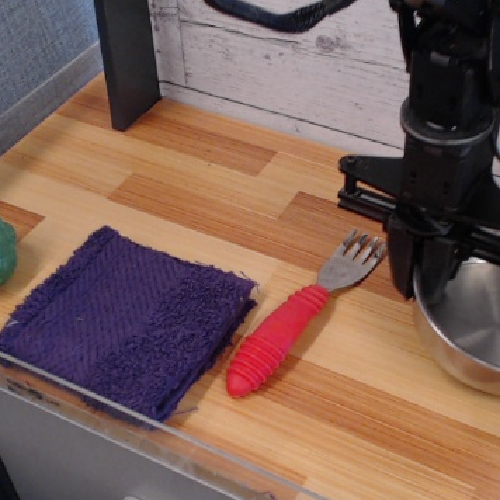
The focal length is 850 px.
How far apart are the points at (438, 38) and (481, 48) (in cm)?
1.8
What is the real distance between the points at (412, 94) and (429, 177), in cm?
4.1
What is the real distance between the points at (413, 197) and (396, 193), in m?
0.01
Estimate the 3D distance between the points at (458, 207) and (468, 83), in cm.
6.7
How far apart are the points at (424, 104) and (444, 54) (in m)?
0.03
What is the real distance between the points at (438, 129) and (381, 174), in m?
0.06
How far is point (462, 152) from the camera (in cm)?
37.0
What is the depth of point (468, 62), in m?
0.34
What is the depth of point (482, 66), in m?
0.35
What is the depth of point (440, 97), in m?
0.36
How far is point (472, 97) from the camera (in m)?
0.35
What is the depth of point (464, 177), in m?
0.38
